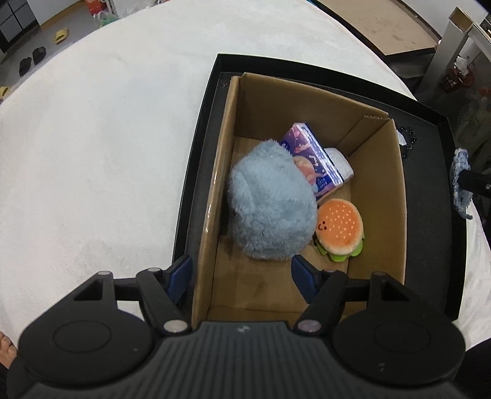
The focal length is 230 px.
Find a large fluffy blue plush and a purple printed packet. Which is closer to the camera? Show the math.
Large fluffy blue plush: pixel (272, 200), depth ≈ 15.8 cm
Purple printed packet: pixel (311, 158), depth ≈ 19.6 cm
Comparison: 15.8 < 19.6
Answer: large fluffy blue plush
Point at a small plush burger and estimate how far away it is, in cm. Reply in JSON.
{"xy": [340, 236], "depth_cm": 19.7}
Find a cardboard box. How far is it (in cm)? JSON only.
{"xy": [237, 287], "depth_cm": 21.1}
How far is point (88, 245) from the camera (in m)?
0.223
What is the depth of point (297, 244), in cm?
17.1
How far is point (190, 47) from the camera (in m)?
0.317
